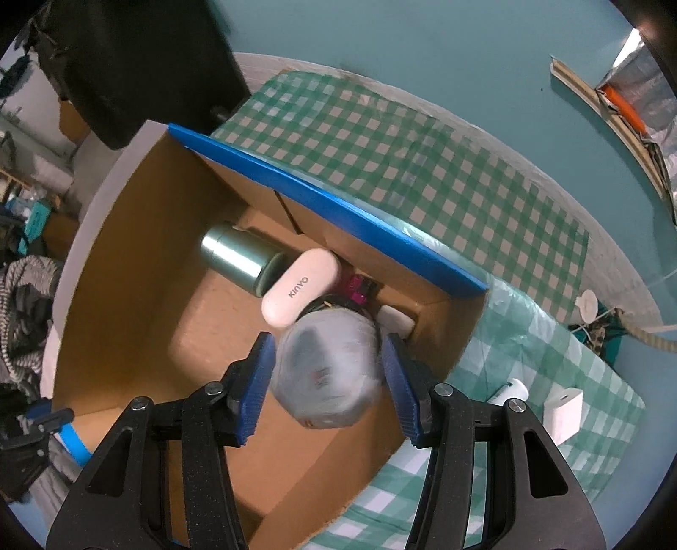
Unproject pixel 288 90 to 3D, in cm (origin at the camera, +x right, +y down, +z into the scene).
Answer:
(-12.7, -59.2, 68.7)

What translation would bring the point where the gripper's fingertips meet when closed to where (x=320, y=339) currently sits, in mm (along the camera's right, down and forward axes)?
(-4, -8, -18)

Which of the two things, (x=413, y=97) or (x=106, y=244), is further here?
(x=413, y=97)

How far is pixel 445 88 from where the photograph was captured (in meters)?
0.494

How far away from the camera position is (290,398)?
10.4 centimetres

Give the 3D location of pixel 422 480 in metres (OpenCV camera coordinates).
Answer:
(0.091, 0.198, 0.180)

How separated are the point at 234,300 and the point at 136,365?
15.3cm

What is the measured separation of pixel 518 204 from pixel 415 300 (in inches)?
23.76

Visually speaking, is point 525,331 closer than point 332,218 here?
No

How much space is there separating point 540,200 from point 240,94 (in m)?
1.213

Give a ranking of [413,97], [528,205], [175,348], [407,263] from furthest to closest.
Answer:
[413,97]
[528,205]
[175,348]
[407,263]

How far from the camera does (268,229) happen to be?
0.236 meters

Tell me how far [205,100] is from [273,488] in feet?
3.846

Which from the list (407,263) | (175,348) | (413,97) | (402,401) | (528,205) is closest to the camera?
(402,401)

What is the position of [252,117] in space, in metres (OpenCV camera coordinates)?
(-0.232, -0.482, 0.679)

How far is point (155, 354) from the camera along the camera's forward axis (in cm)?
22.6

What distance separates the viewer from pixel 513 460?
0.042 m

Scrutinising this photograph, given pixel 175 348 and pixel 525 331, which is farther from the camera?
pixel 175 348

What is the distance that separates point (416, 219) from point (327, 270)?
0.432 meters

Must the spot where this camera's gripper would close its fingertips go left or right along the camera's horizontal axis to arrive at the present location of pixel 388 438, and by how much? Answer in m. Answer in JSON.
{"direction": "right", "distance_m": 0.028}

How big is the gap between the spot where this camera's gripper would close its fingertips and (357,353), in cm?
2.5

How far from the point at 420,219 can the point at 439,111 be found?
342mm

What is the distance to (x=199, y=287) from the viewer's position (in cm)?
23.3

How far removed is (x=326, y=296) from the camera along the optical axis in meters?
0.183

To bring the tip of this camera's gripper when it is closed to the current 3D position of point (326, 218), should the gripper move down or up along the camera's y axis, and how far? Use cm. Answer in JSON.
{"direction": "up", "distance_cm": 6.6}

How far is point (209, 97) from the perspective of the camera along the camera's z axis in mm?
799

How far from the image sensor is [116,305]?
176 millimetres
